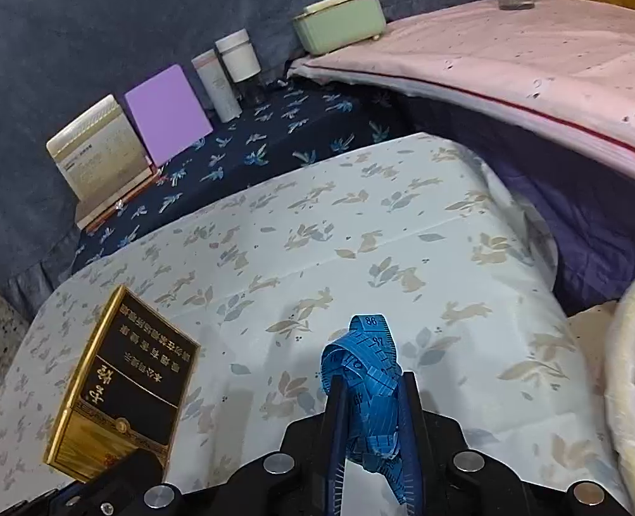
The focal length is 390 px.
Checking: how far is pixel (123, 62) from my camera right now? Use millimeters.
804 mm
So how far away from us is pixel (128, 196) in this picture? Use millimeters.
788 mm
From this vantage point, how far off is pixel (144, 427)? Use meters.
0.155 m
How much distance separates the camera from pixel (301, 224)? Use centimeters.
36.3 cm
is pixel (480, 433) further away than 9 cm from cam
yes
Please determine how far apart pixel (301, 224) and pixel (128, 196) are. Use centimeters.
59.6 cm
